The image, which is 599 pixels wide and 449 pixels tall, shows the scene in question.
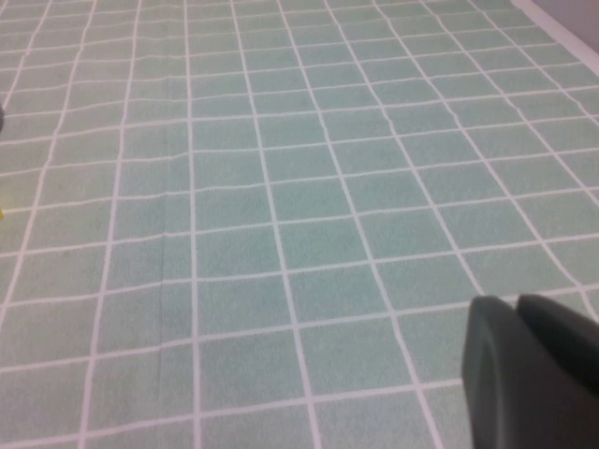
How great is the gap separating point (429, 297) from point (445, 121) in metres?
0.185

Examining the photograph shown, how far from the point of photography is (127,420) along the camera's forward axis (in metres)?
0.248

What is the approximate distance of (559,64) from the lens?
1.635ft

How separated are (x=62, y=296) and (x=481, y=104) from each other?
33.5cm

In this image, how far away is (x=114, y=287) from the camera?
12.10 inches

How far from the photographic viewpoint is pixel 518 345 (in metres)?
0.093

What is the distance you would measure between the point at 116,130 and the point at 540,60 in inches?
14.45

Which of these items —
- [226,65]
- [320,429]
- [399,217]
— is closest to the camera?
[320,429]

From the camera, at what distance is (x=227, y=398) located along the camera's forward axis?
254mm

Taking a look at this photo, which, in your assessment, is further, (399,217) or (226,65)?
(226,65)

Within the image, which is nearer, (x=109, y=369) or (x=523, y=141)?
(x=109, y=369)

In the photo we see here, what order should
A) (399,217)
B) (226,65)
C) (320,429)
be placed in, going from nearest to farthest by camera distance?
1. (320,429)
2. (399,217)
3. (226,65)

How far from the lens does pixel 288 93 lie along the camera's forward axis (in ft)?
1.549

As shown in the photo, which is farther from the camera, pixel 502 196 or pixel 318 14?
pixel 318 14

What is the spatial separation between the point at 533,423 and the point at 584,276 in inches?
10.56

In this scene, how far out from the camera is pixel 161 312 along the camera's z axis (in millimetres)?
293

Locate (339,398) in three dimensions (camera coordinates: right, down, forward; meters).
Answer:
(0.018, 0.072, 0.253)

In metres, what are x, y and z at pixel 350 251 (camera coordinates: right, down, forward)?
(0.030, 0.008, 0.324)

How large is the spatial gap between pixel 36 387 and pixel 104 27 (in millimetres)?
447

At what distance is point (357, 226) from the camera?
0.341m

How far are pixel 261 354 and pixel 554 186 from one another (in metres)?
0.224

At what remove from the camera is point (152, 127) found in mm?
436

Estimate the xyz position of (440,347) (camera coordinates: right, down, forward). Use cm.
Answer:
(6.8, 5.3, 27.3)
